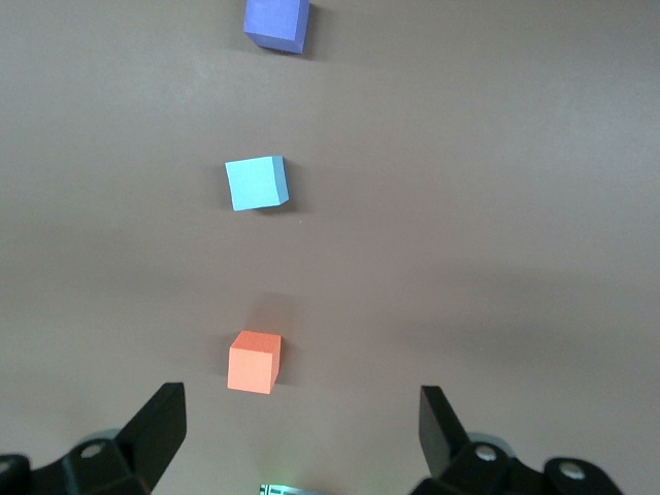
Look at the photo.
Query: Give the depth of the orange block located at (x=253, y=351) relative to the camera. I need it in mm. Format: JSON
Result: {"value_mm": 545}
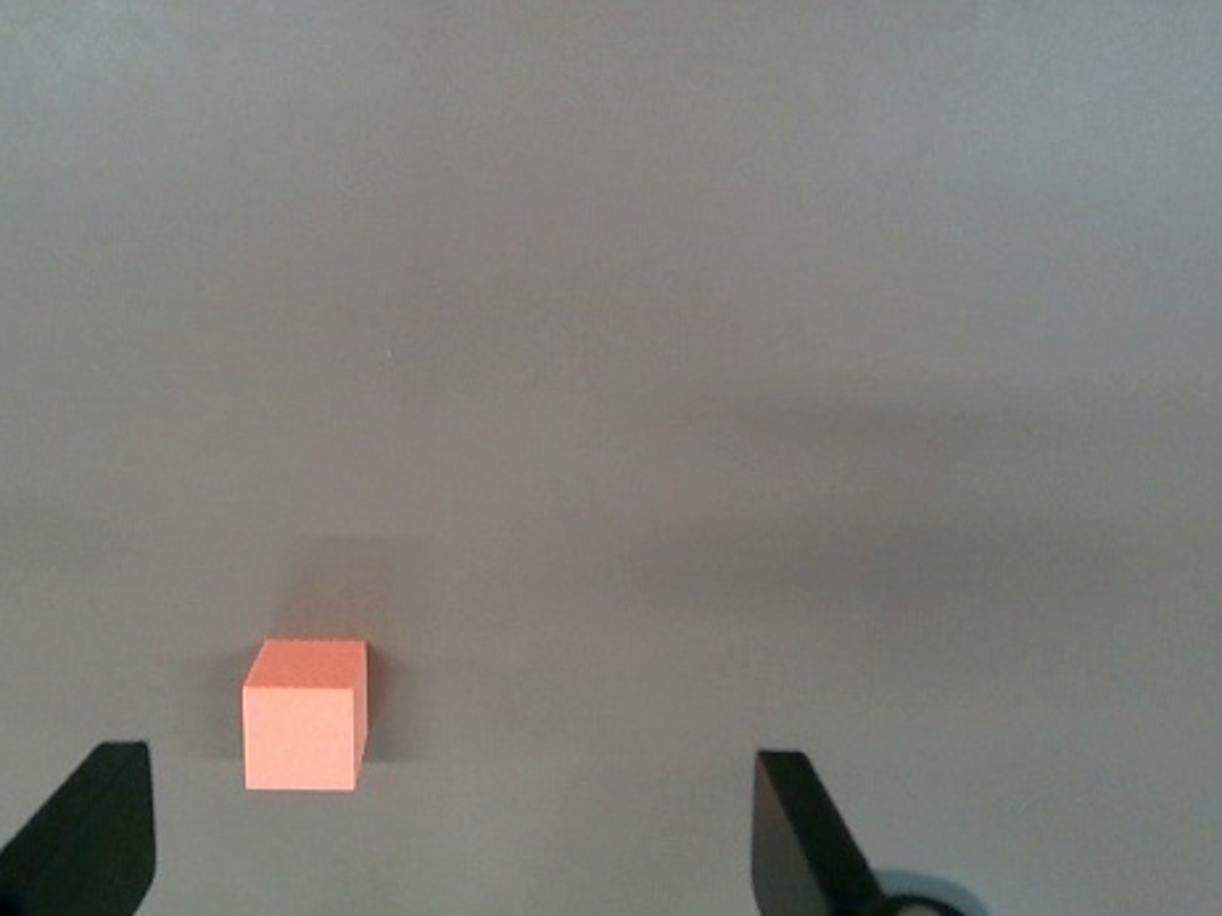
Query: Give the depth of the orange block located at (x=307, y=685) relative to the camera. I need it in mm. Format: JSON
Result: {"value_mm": 562}
